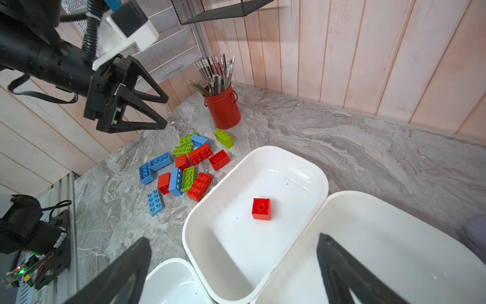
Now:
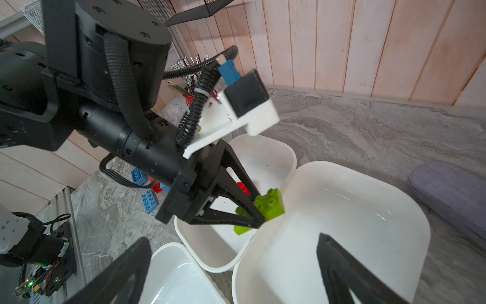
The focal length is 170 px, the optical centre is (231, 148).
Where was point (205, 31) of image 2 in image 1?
[231, 32]
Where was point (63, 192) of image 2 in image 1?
[67, 177]
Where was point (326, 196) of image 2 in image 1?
[357, 232]
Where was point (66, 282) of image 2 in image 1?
[58, 277]
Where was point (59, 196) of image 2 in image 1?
[63, 180]
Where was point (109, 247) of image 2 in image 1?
[107, 246]
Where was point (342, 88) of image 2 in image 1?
[376, 109]
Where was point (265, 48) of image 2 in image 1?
[294, 57]
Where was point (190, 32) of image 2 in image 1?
[215, 32]
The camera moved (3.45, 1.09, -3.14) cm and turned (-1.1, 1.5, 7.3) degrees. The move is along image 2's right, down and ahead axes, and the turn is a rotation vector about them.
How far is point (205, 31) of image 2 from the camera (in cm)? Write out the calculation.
In image 1: (231, 32)
Lens distortion: small, but non-square pixels can throw off triangulation
Estimated depth ≈ 67.1 cm
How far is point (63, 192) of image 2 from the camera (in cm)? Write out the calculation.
In image 1: (67, 177)
Lens distortion: small
Without the rotation = (67, 177) rotated by (1.1, -1.5, -7.3) degrees = (64, 196)
Disparity in y = 196 - 192 = 4 px, too small to triangulate
Estimated depth ≈ 67.2 cm
